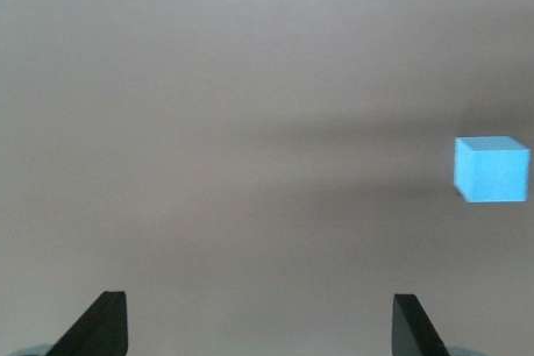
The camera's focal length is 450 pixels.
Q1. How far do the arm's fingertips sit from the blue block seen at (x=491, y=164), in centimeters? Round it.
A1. about 40 cm

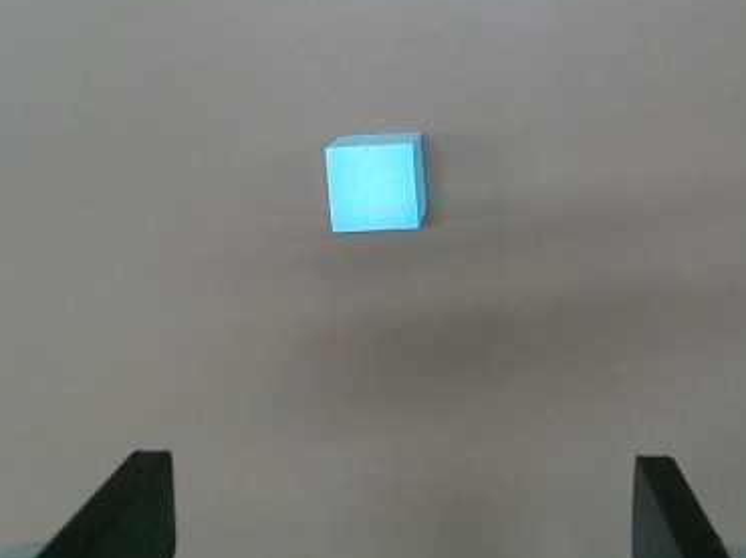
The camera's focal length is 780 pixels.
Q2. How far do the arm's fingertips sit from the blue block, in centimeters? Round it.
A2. about 39 cm

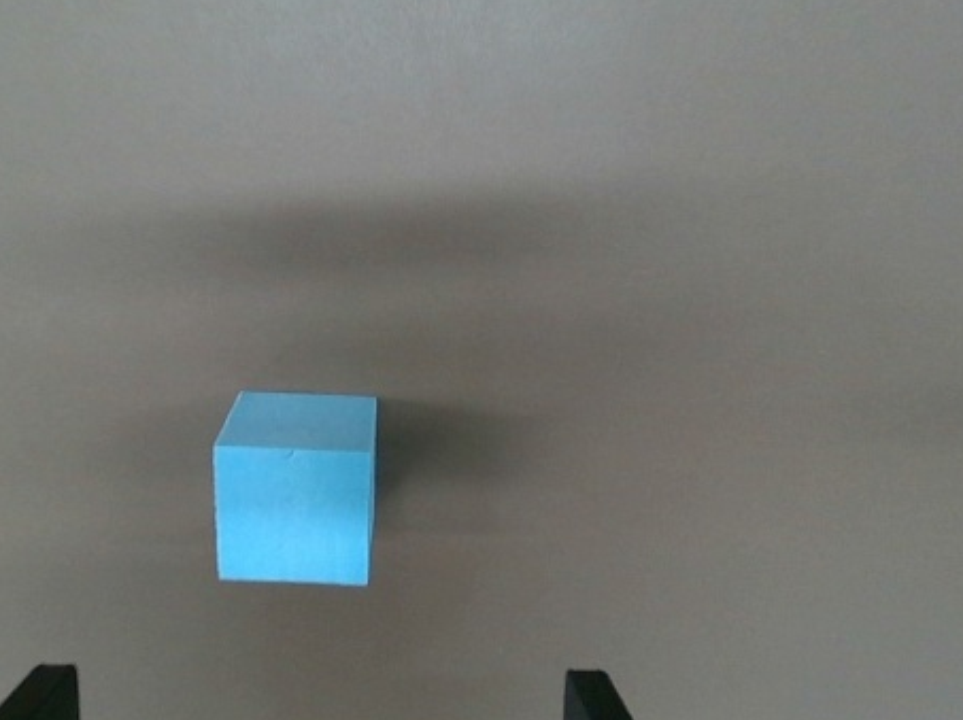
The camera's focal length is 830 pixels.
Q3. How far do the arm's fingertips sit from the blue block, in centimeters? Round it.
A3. about 15 cm

